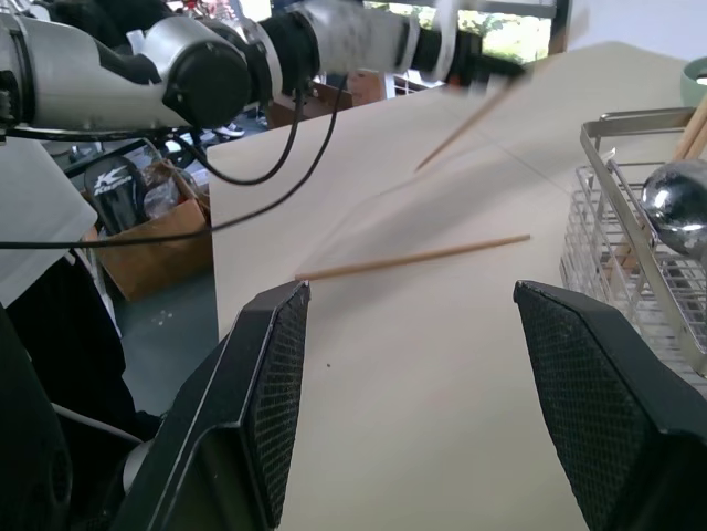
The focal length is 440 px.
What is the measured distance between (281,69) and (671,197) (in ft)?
0.88

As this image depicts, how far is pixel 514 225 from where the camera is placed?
0.44 meters

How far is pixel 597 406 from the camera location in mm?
67

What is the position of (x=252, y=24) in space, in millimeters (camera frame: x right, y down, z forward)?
(-71, -178, 320)

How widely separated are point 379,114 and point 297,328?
26.35 inches

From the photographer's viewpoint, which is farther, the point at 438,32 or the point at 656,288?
the point at 438,32

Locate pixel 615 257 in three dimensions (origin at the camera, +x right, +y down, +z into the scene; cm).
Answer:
(14.7, -0.4, 23.7)

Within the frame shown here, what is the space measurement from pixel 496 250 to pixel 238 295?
0.843ft

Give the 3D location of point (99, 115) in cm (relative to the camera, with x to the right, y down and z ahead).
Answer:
(-15.9, -9.6, 27.7)

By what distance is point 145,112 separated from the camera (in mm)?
289

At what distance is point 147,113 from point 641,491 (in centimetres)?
31.9

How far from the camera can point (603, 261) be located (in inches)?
10.77

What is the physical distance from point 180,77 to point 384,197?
0.943 feet

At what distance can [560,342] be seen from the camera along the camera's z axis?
0.08 metres

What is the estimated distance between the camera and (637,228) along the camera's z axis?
8.50 inches

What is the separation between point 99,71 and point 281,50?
5.02 inches

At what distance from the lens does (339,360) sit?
349mm

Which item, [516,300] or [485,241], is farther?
[485,241]

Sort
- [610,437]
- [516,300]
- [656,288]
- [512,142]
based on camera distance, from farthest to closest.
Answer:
[512,142]
[656,288]
[516,300]
[610,437]

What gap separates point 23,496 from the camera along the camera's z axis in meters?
0.22

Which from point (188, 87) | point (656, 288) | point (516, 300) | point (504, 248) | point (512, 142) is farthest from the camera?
point (512, 142)

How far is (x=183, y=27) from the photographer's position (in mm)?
289

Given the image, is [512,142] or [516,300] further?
[512,142]
